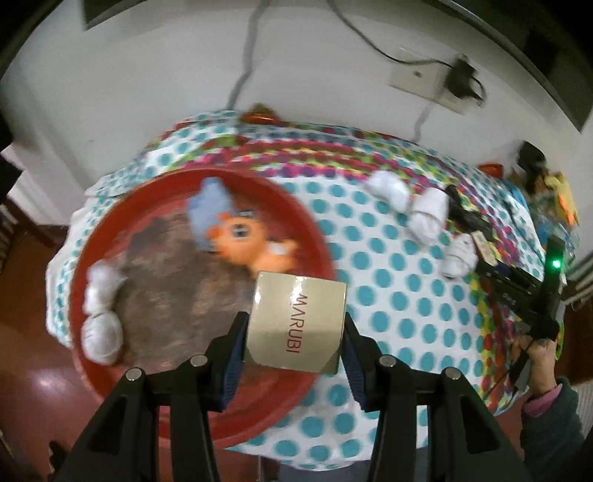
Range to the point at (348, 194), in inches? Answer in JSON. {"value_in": 12.2}
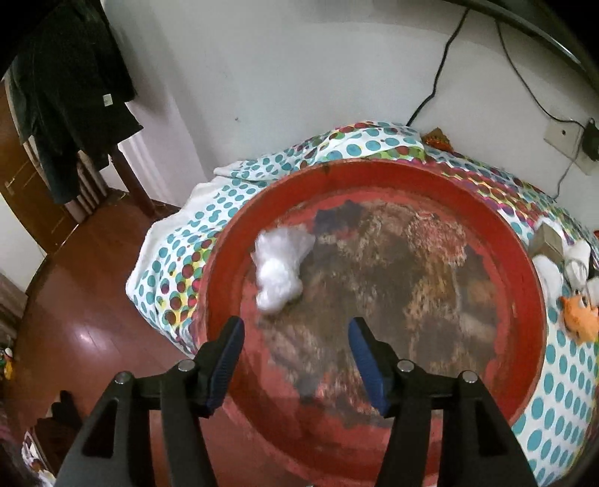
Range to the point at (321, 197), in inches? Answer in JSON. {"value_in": 10.7}
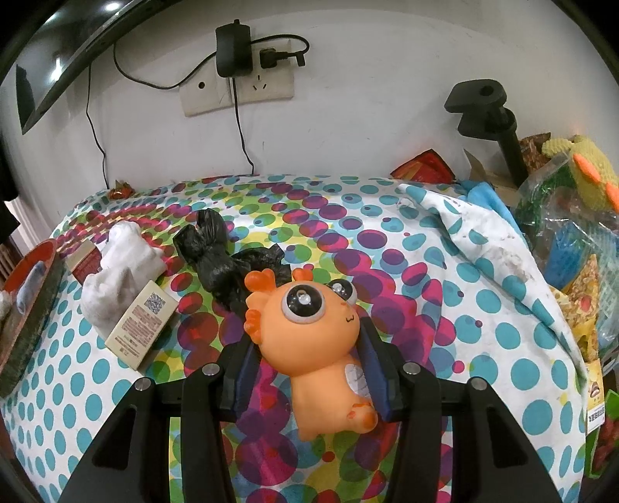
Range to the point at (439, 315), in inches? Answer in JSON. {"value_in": 5.6}
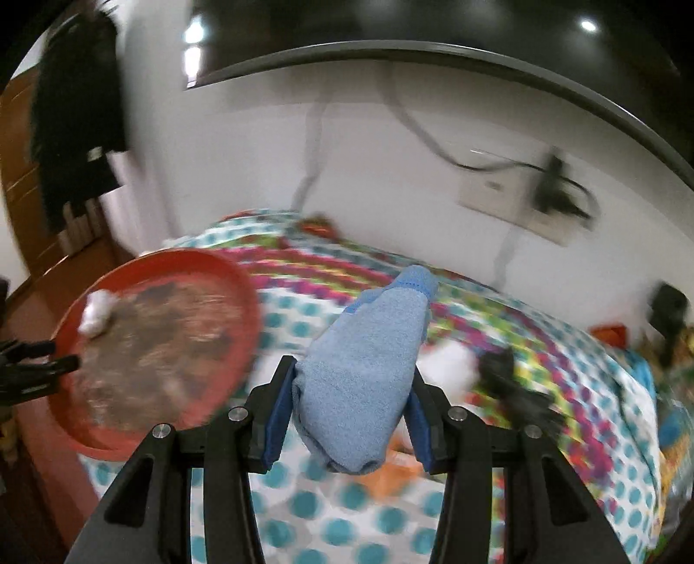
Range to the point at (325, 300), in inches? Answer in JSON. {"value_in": 13.5}
